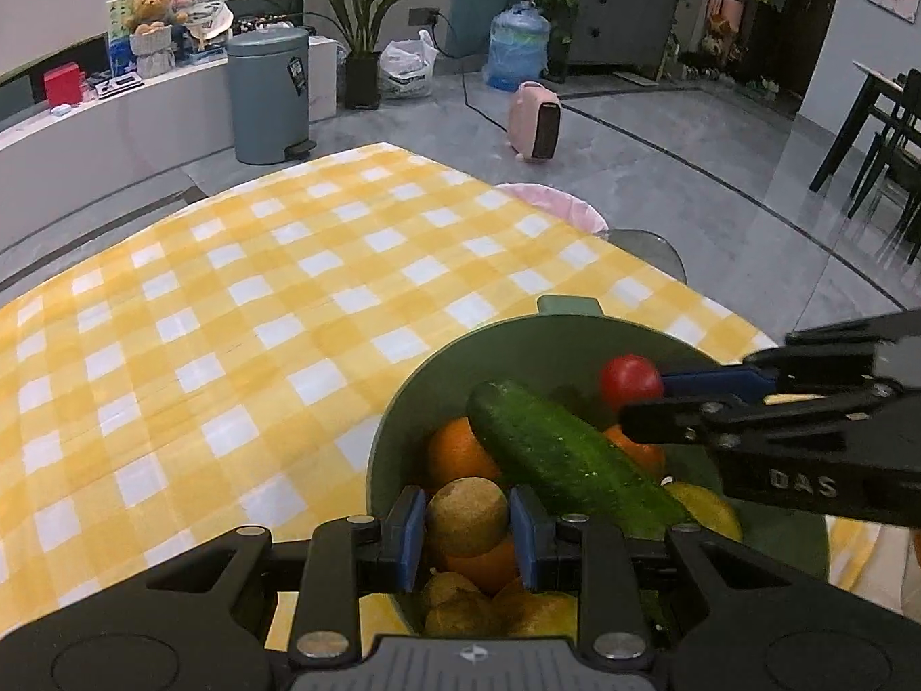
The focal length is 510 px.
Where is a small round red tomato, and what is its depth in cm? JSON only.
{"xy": [630, 379], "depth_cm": 21.1}
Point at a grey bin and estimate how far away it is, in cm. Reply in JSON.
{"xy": [269, 61], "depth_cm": 113.0}
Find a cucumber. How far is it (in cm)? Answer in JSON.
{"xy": [536, 440], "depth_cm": 18.1}
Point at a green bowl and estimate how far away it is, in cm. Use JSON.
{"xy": [559, 349], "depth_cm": 25.5}
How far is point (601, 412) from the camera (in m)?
0.274
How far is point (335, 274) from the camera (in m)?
0.375
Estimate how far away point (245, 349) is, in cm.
31.3
